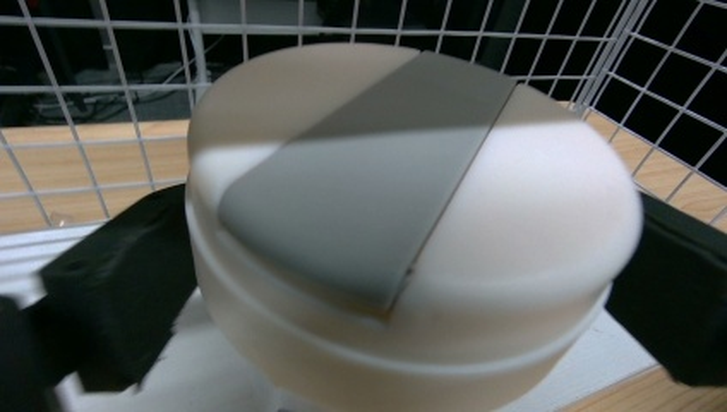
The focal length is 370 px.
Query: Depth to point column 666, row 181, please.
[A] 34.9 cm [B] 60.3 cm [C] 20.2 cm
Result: [A] 34.9 cm
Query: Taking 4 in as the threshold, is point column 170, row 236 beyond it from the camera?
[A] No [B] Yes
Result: [A] No
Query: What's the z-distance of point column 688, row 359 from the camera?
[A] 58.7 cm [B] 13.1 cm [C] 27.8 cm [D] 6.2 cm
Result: [D] 6.2 cm
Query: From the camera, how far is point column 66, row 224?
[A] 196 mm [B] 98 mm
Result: [A] 196 mm
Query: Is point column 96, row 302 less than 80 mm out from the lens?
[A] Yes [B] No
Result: [A] Yes
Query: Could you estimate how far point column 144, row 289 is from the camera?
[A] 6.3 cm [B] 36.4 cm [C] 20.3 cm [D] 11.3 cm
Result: [A] 6.3 cm
